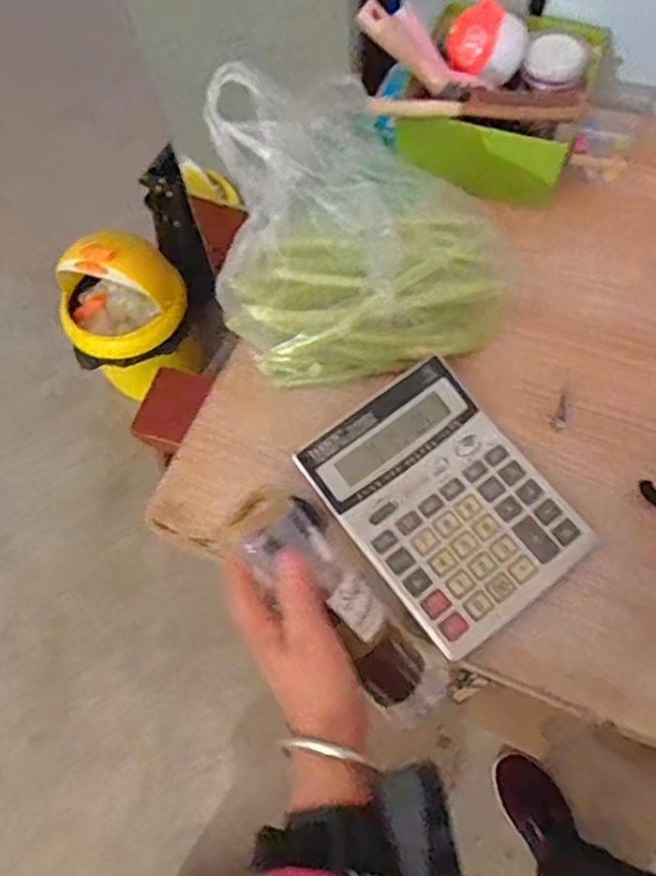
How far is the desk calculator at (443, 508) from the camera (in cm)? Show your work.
Endpoints: (363, 404), (526, 608)
Actual span ≈ 20.5 cm
Apparent span = √((526 - 363)² + (608 - 404)²) = 261 px
Focal length ≈ 670 px
Depth = focal length · actual span / apparent span = 670 · 20.5 / 261 = 52.6 cm
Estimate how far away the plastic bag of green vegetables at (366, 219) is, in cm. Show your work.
Endpoints: (347, 78), (347, 383)
Actual span ≈ 25.4 cm
Apparent span = 383 - 78 = 305 px
Depth = focal length · actual span / apparent span = 670 · 25.4 / 305 = 55.8 cm
